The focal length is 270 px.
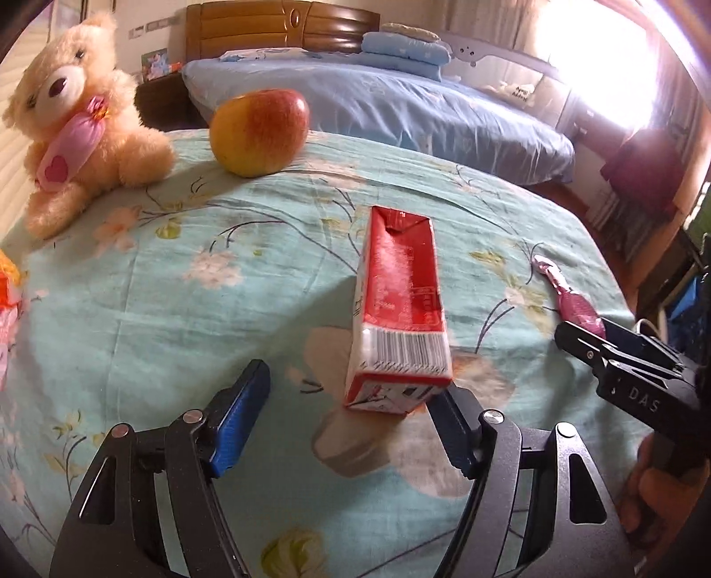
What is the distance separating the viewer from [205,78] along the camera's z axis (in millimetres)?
744

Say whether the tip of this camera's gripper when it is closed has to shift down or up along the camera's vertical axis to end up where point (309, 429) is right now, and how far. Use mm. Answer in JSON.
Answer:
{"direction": "down", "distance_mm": 23}

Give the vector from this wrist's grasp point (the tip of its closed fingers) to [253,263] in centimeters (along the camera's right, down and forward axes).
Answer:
(-5.3, -5.2, 2.8)

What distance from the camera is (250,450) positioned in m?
0.095

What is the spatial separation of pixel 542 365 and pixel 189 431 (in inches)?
7.20

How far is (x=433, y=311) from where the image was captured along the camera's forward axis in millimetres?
94

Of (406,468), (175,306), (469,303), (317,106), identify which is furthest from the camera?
(317,106)

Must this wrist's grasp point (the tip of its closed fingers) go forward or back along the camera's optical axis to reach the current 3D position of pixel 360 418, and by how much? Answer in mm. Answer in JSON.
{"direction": "back", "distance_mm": 20}

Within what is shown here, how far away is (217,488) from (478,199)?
308mm

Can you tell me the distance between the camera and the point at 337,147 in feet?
0.906

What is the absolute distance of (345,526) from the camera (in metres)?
0.078

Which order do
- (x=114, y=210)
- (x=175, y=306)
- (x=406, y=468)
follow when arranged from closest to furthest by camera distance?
(x=406, y=468) < (x=175, y=306) < (x=114, y=210)

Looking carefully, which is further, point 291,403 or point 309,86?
point 309,86

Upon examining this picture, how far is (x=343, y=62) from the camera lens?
1262 millimetres

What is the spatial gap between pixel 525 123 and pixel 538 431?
3.443ft

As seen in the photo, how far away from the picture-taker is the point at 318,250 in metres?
0.172

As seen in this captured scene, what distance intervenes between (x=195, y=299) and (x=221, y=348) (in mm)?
36

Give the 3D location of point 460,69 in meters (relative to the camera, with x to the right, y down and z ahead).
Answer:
(0.925, -1.744, 1.463)

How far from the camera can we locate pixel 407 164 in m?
0.272

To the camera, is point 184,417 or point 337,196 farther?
point 337,196

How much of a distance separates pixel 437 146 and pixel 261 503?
1.775 ft

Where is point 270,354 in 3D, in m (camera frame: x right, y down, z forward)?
(-0.034, 0.029, 0.124)

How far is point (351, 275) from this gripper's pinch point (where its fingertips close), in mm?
55

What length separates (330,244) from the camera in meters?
0.176

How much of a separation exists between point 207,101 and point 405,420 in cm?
104.6

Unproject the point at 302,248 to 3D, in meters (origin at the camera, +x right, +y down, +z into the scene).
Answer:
(-0.025, -0.028, 0.172)
